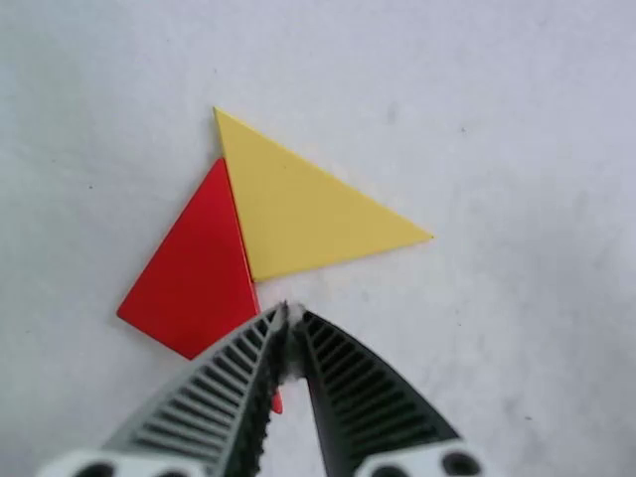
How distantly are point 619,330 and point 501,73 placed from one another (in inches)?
3.93

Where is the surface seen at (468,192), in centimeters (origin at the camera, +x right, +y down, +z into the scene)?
(5.7, -1.4, 16.0)

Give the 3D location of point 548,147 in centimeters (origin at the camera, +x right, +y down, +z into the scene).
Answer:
(8.5, -3.0, 16.1)

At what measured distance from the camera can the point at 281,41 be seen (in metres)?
0.164

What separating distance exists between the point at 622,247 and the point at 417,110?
86mm

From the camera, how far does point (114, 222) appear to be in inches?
6.38

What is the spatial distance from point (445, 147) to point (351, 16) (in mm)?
58

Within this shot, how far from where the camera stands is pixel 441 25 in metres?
0.163

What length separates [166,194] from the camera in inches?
6.37

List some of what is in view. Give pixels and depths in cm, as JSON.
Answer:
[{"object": "red triangle", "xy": [194, 283], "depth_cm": 15.9}]

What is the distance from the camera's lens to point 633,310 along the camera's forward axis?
158 millimetres

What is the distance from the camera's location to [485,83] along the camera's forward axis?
6.39 inches

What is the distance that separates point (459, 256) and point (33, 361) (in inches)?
6.06

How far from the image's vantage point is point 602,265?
15.9 cm

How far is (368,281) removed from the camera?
0.159 metres
